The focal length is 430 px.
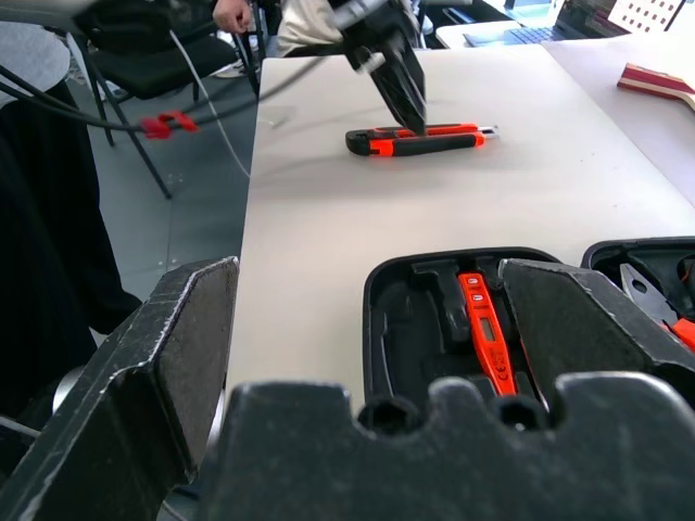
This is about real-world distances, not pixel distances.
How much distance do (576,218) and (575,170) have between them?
0.213 feet

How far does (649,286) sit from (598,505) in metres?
0.29

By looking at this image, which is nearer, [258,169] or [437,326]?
[437,326]

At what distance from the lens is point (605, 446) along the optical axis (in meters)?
0.04

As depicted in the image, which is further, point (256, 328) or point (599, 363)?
point (256, 328)

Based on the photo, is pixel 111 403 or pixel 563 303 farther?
pixel 563 303

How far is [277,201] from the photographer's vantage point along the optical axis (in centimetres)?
38.3

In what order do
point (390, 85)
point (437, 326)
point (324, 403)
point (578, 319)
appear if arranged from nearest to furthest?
point (324, 403), point (578, 319), point (437, 326), point (390, 85)

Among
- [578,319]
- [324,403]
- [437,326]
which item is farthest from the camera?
[437,326]

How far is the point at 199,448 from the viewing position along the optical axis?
69 mm

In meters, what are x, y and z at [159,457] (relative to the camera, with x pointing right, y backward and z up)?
(-0.028, -0.064, -0.030)

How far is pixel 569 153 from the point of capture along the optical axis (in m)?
0.39

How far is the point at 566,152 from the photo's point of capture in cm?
38.6

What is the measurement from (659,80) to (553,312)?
502 mm

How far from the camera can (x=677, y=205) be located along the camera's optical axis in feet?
1.08

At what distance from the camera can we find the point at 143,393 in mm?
59

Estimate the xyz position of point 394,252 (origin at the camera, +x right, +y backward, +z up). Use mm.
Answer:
(40, -328, 5)

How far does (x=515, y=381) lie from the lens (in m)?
0.24

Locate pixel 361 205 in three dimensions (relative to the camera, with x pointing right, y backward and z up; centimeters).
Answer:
(1.6, -36.9, 4.6)

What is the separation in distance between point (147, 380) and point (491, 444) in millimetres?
44

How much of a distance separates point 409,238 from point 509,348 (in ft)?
0.39

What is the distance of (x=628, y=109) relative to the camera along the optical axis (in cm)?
43.1

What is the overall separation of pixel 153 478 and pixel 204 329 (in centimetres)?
2.4
